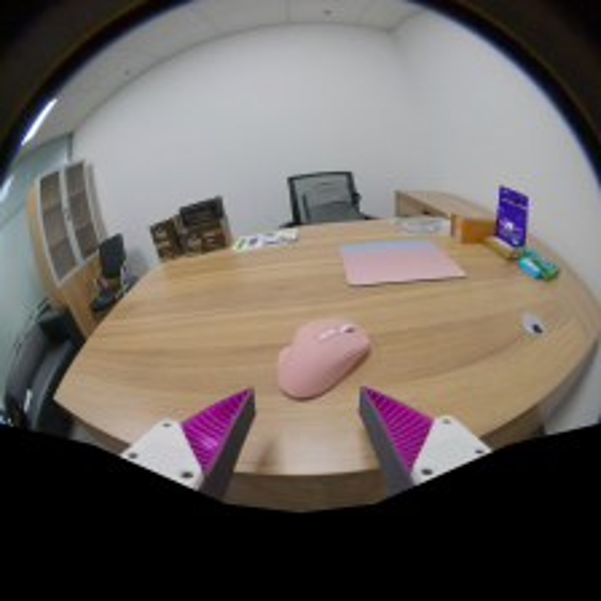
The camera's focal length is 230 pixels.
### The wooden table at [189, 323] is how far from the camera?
391 millimetres

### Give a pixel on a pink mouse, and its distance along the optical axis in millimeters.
[323, 358], 244 millimetres

